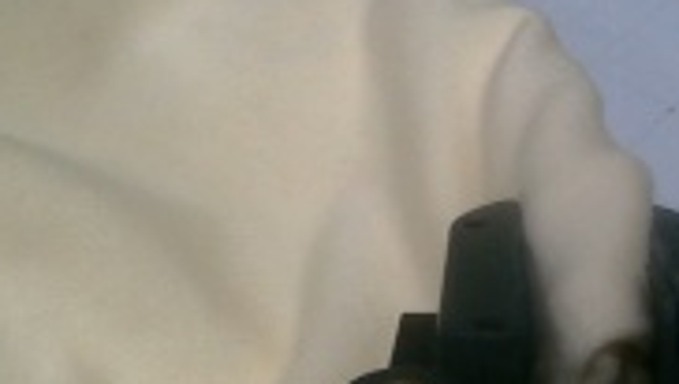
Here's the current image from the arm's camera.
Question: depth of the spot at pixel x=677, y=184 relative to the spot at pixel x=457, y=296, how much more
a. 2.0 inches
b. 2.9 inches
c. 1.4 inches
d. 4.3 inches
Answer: d. 4.3 inches

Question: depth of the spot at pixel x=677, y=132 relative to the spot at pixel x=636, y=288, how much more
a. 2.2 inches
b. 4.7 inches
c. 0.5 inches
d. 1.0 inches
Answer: b. 4.7 inches

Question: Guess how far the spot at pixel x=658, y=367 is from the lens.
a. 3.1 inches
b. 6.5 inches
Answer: a. 3.1 inches

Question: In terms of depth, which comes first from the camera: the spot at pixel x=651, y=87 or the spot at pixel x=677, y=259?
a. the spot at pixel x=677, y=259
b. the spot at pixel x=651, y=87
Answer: a. the spot at pixel x=677, y=259

